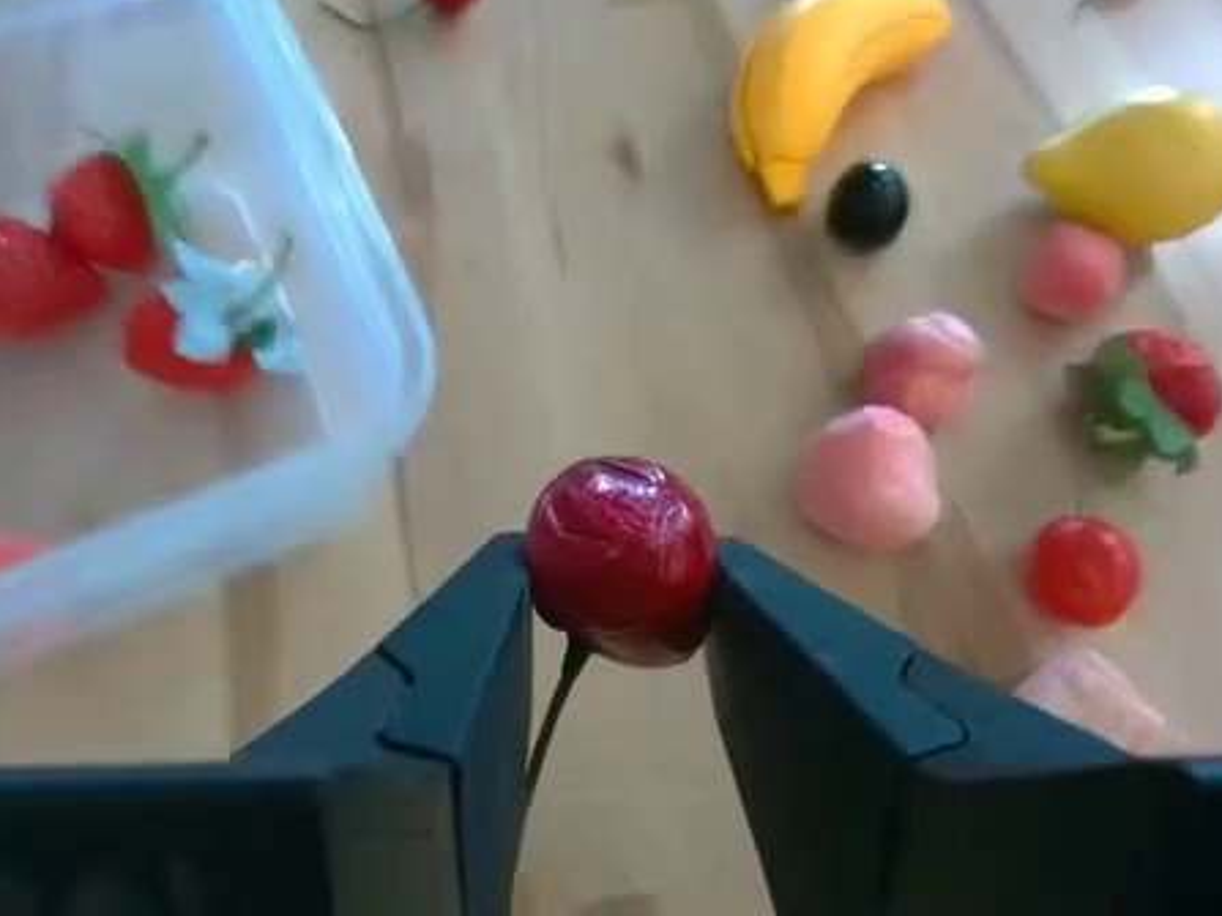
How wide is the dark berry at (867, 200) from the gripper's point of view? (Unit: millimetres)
Approx. 22 mm.
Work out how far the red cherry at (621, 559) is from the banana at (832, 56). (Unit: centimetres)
Approx. 22.3 cm.
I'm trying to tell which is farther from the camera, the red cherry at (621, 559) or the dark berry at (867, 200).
The dark berry.
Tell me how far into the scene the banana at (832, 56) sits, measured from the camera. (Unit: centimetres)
Approx. 26.1 cm.
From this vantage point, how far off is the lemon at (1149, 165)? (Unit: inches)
Approx. 9.5 in.
